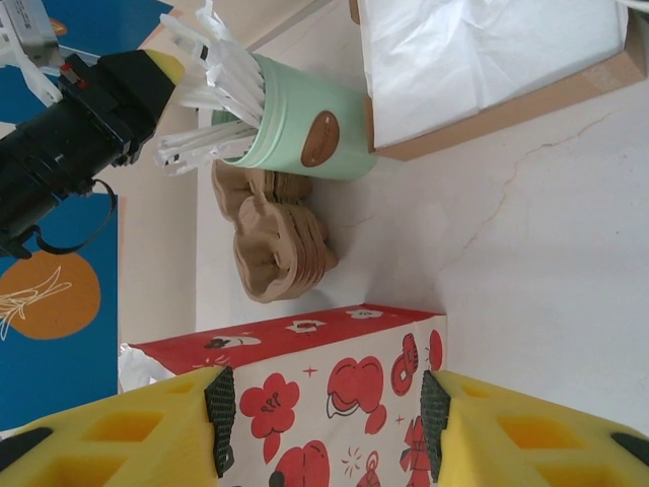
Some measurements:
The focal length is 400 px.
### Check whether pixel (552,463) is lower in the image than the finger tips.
yes

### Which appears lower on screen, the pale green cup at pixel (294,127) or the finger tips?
the finger tips

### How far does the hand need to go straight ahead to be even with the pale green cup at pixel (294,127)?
305 millimetres

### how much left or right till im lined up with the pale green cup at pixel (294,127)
30 millimetres left

